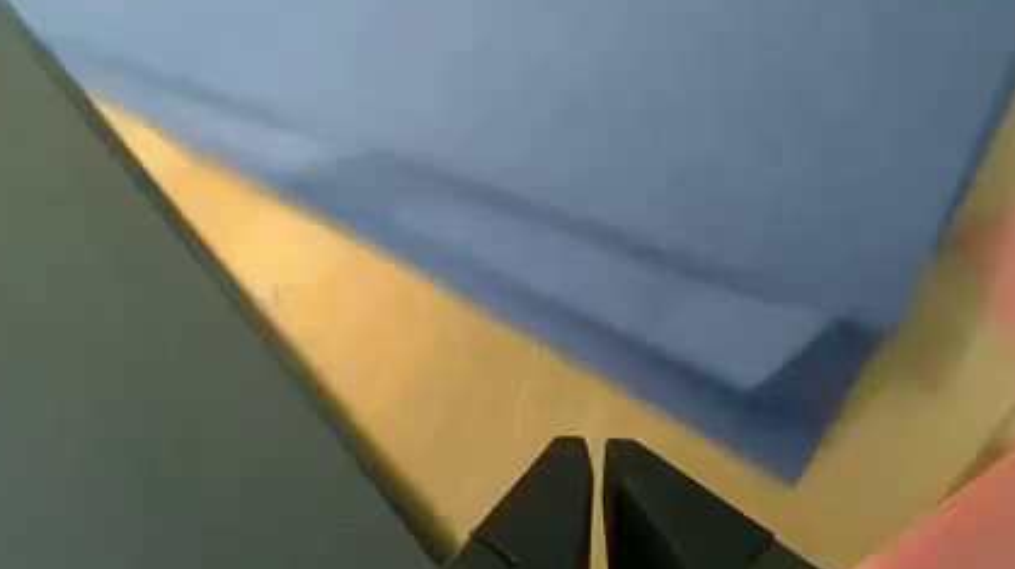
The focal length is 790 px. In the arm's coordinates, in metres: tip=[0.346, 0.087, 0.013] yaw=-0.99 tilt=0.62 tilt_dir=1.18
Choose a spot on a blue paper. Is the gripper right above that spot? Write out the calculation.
Blue paper: pixel (536, 115)
Going straight down, the gripper lands at: (632, 472)
Error right in the picture ≈ -0.015 m
Error up in the picture ≈ 0.065 m
Picture right, in the arm's axes = (cos(yaw), sin(yaw)) = (cos(-0.99), sin(-0.99)) = (0.549, -0.836)
Picture up, in the arm's axes = (-sin(yaw), cos(yaw)) = (0.836, 0.549)
Move = error right × picture right + error up × picture up = -0.015 × (0.549, -0.836) + 0.065 × (0.836, 0.549) = (0.046, 0.048) m
New position = tip + move = (0.346, 0.087) + (0.046, 0.048) = (0.392, 0.135) m
Length of the move = √(0.046² + 0.048²) = 0.066 m
Lined up (within 0.02 m)? 0.066 ≥ 0.02, so no
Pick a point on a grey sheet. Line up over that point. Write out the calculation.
Grey sheet: pixel (27, 405)
Going straight down, the gripper lands at: (632, 472)
Error right in the picture ≈ -0.146 m
Error up in the picture ≈ 0.016 m
Picture right, in the arm's axes = (cos(yaw), sin(yaw)) = (cos(-0.99), sin(-0.99)) = (0.549, -0.836)
Picture up, in the arm's axes = (-sin(yaw), cos(yaw)) = (0.836, 0.549)
Move = error right × picture right + error up × picture up = -0.146 × (0.549, -0.836) + 0.016 × (0.836, 0.549) = (-0.067, 0.131) m
New position = tip + move = (0.346, 0.087) + (-0.067, 0.131) = (0.279, 0.218) m
Length of the move = √((-0.067)² + 0.131²) = 0.147 m
Lined up before the move (within 0.02 m)? 0.147 ≥ 0.02, so no
